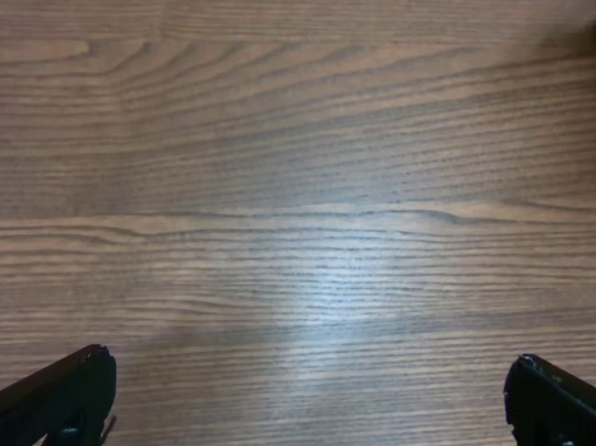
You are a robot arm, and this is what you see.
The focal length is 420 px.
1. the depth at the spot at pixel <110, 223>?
24.9 cm or so.
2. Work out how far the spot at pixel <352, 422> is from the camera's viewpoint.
Depth: 22.9 cm.
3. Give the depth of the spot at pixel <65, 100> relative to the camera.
Maybe 26.8 cm.
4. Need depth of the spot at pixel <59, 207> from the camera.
Around 24.9 cm.
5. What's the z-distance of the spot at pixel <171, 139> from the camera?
That's 26.5 cm.
